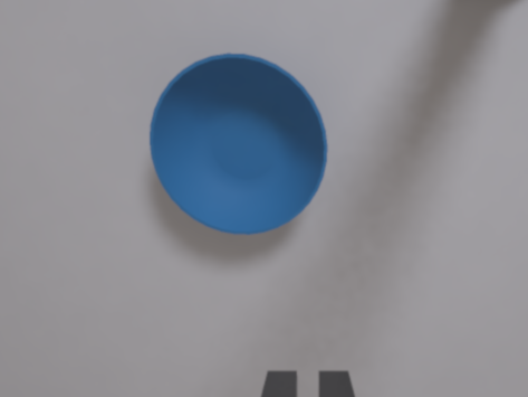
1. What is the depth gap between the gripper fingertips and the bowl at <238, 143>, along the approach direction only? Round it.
That'd be 0.27 m.
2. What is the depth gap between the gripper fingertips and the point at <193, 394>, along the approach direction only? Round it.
That'd be 0.29 m.
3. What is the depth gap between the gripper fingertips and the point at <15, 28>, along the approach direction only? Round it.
That'd be 0.27 m.
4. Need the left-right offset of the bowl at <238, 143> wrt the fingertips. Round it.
Something like 0.07 m left.
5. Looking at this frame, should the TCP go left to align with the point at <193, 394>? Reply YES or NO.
YES
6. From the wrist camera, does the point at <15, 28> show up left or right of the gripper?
Looks like left.
